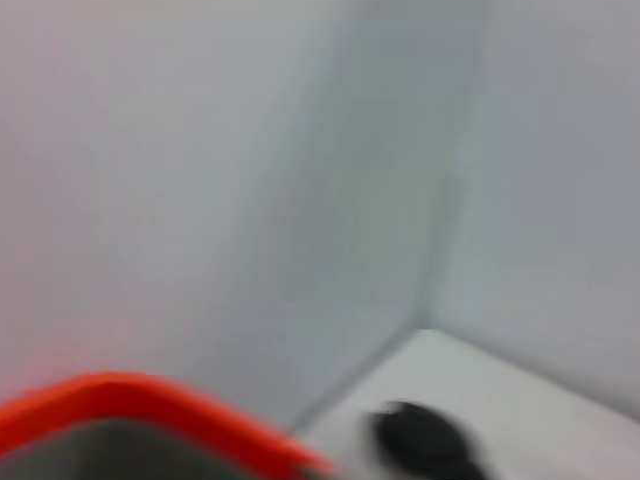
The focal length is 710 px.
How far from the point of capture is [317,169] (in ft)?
1.898

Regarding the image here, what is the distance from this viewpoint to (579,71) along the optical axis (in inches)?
29.50

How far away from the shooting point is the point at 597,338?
0.831m

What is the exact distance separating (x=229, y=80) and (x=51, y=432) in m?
0.226

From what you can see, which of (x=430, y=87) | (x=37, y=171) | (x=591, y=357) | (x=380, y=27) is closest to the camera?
(x=37, y=171)

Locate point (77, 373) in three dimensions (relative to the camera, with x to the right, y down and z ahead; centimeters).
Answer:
(-13.8, 7.6, 41.0)

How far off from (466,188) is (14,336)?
59.5 cm

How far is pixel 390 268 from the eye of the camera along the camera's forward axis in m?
0.790

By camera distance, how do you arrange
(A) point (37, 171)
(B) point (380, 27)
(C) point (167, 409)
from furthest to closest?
(B) point (380, 27), (C) point (167, 409), (A) point (37, 171)

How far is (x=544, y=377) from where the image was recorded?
0.868 metres

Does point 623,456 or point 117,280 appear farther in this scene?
point 623,456

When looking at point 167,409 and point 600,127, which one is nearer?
point 167,409

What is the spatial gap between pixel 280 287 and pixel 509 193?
355 millimetres

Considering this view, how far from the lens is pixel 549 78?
0.765m

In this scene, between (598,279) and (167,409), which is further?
(598,279)

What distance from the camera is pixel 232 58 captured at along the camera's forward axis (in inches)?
17.11

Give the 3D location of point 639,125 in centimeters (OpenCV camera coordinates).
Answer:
(33.2, -11.9, 74.1)

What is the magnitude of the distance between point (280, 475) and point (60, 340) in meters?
0.137

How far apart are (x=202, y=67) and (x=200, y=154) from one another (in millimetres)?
54

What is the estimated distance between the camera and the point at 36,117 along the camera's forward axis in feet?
1.069

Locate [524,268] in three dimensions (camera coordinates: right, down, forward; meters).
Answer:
(0.243, 0.033, 0.843)

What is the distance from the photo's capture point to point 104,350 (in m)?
0.419

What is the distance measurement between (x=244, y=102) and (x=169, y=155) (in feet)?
0.241
